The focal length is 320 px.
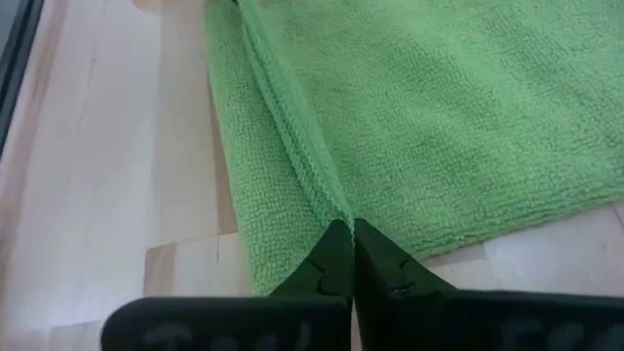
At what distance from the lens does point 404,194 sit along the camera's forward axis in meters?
0.117

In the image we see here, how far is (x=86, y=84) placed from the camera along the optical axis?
186mm

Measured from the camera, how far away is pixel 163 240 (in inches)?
5.34

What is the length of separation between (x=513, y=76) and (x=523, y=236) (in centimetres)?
6.6

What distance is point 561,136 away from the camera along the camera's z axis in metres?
0.114

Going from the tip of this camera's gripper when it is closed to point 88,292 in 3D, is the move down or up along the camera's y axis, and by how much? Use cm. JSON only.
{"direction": "down", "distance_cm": 3.2}

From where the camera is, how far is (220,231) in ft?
0.429

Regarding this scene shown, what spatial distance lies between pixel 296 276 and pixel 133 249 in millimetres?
105

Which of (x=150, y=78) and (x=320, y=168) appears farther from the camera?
(x=150, y=78)

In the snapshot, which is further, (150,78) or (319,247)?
(150,78)

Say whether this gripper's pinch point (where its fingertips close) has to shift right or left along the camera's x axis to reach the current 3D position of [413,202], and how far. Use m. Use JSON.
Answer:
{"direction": "right", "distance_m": 0.026}

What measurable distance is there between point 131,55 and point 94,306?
141 millimetres

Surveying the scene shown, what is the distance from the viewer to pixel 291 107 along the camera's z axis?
0.443 ft

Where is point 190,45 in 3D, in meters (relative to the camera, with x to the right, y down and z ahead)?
(-0.071, -0.075, 0.180)

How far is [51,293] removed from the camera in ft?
0.452

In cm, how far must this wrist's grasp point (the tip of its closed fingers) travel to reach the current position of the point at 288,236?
2.3

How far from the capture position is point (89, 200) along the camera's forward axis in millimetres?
153

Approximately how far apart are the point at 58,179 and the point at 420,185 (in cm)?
17.8

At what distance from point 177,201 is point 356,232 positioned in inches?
3.48

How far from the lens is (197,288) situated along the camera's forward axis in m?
0.124

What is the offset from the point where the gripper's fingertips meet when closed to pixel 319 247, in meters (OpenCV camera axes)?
(-0.009, 0.000, -0.028)

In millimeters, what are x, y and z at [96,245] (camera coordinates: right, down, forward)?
(-99, 31, 142)

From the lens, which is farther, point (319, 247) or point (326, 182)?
point (326, 182)

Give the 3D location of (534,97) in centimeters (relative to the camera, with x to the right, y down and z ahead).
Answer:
(8.7, -3.1, 12.2)

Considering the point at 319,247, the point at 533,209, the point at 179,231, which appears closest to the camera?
the point at 319,247

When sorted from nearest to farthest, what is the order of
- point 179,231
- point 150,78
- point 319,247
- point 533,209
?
point 319,247 → point 533,209 → point 179,231 → point 150,78

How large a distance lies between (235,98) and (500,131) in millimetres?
113
